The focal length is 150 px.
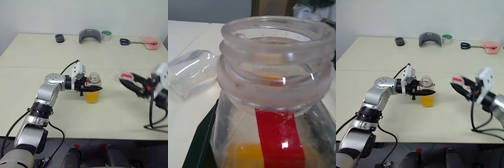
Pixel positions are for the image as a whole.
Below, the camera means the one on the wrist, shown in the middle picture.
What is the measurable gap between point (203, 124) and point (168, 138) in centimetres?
16.9

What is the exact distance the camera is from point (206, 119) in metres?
0.074

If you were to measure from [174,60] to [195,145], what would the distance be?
25.8cm

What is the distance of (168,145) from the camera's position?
0.195 metres

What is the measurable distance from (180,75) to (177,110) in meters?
0.062

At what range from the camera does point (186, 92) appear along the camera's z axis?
0.270 meters

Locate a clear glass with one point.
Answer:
(191, 73)

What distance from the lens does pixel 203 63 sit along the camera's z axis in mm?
285

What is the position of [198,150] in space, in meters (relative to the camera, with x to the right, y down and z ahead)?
(-0.022, 0.027, 0.060)

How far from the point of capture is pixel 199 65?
0.281 metres

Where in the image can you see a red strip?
(280, 143)

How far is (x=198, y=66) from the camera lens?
0.921 feet

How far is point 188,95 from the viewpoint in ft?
0.889

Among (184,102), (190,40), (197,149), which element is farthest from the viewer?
(190,40)

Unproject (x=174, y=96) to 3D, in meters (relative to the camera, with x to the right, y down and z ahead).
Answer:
(-0.142, 0.022, 0.268)

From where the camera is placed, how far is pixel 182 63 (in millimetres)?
272

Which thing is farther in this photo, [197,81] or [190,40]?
[190,40]

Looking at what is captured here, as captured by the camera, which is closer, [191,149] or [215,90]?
[191,149]
